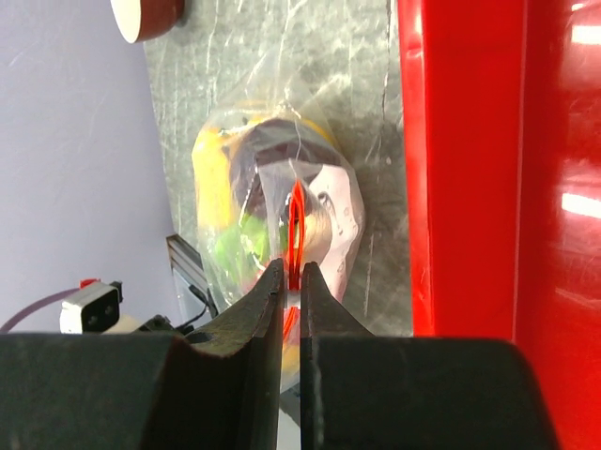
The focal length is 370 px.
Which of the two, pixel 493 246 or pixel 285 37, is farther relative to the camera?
pixel 285 37

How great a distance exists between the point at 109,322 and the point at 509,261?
0.341 metres

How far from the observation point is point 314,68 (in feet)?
1.002

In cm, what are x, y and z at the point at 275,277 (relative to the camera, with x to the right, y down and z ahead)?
(-1.1, 1.8, 12.3)

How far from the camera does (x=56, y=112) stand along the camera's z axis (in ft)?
1.892

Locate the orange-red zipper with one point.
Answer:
(295,219)

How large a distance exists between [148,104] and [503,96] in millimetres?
626

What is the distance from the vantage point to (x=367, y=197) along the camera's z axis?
0.298 metres

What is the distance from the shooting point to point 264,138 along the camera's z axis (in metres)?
0.235

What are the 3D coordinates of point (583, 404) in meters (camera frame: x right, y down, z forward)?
(0.153, 0.101, 0.202)

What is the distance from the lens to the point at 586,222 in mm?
180

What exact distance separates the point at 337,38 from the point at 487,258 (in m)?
0.193

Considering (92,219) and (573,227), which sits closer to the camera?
(573,227)

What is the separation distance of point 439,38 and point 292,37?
0.658ft

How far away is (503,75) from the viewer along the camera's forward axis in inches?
6.82

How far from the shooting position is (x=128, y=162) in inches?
26.22

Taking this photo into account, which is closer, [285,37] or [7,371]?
[7,371]

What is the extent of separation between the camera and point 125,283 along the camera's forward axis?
0.737 meters
